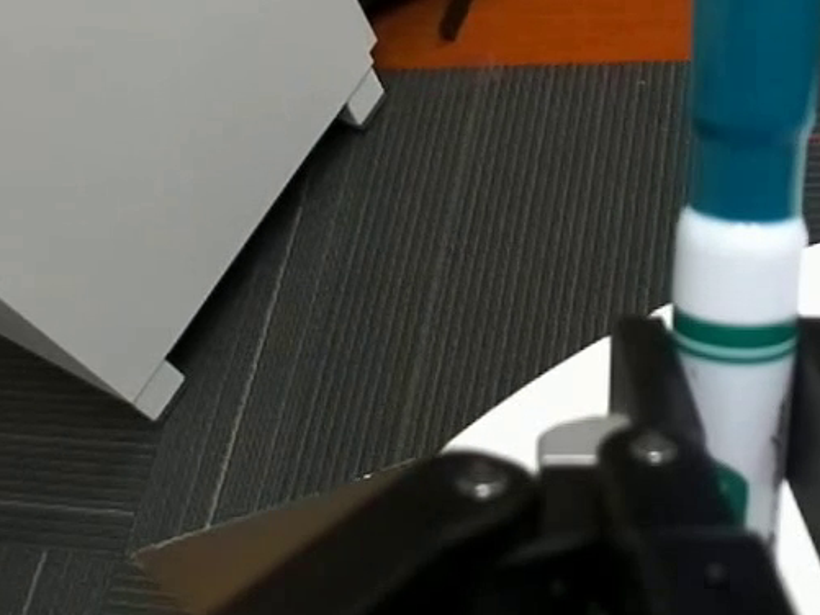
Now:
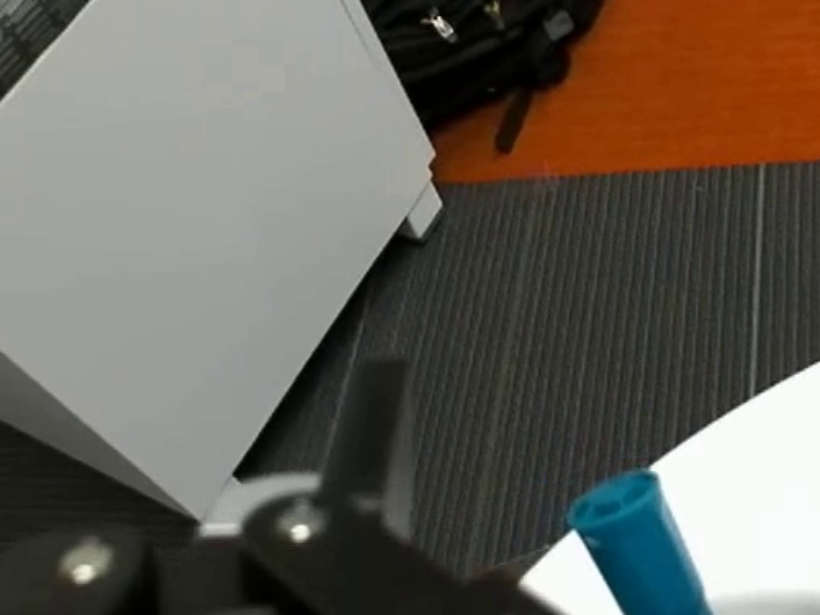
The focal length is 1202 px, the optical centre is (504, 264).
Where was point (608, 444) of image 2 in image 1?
[539, 338]
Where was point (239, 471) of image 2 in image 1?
[173, 356]
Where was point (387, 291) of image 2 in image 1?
[325, 179]
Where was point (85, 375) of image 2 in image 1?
[10, 260]
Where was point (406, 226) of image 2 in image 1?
[346, 112]
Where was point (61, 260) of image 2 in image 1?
out of view
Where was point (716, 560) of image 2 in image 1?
hidden
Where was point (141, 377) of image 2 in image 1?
[68, 262]
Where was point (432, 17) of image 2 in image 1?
out of view
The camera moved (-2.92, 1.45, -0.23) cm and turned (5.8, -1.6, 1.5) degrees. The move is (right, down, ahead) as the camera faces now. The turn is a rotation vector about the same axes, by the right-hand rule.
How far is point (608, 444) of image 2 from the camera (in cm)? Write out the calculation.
Match in image 1: (539, 338)
Lens distortion: small
Without the rotation = (539, 338) rotated by (-5.8, 1.6, -1.5) degrees = (577, 460)
Shift in x = 577 - 608 = -31 px
Pixels from centre = 577 - 504 = 73 px
Depth = (focal length · move right - pixels from centre · move ahead) / shift = (1202 · (-2.92) - 73 · (-0.23)) / (-31) = (-3509.84 - (-16.79)) / (-31) = -3493.05 / (-31) = 112.7 cm
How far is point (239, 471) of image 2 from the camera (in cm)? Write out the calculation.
Match in image 1: (173, 356)
Lens distortion: small
Without the rotation = (173, 356) rotated by (-5.8, 1.6, -1.5) degrees = (209, 487)
Shift in x = 209 - 239 = -30 px
Pixels from centre = 209 - 504 = -295 px
Depth = (focal length · move right - pixels from centre · move ahead) / shift = (1202 · (-2.92) - (-295) · (-0.23)) / (-30) = (-3509.84 - 67.85) / (-30) = -3577.69 / (-30) = 119.3 cm
